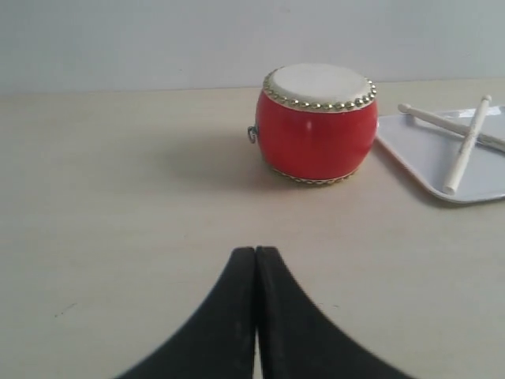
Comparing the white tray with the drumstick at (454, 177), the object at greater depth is the white tray.
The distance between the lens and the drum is 39.0 centimetres.
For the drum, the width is 13.3 centimetres.
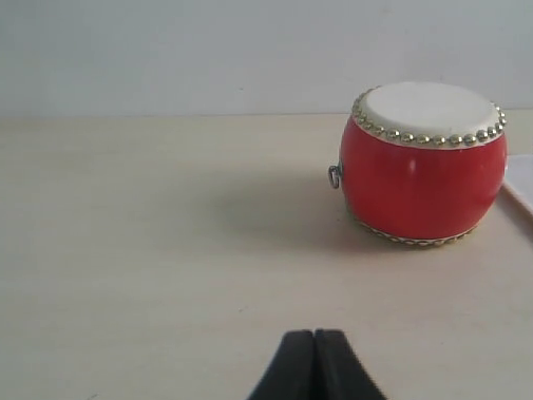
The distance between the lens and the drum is 38.7 centimetres.
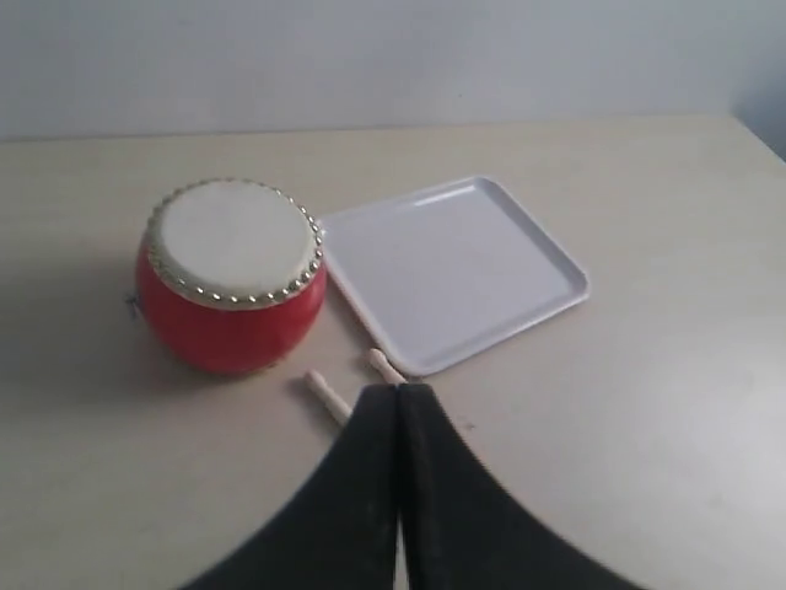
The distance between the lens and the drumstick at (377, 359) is 50.8 centimetres.
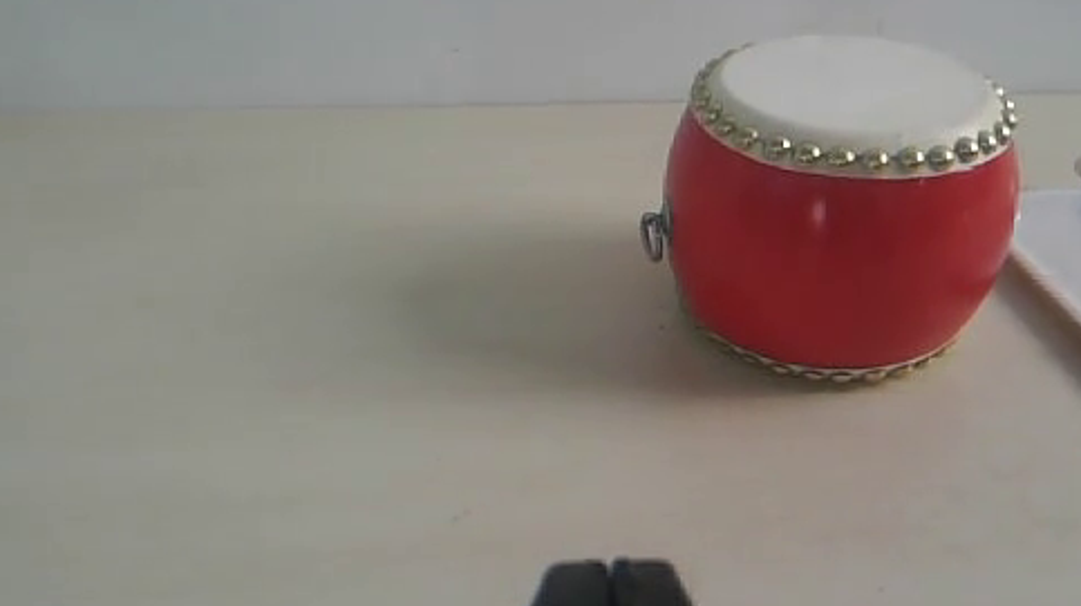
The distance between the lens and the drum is 38.8 centimetres.
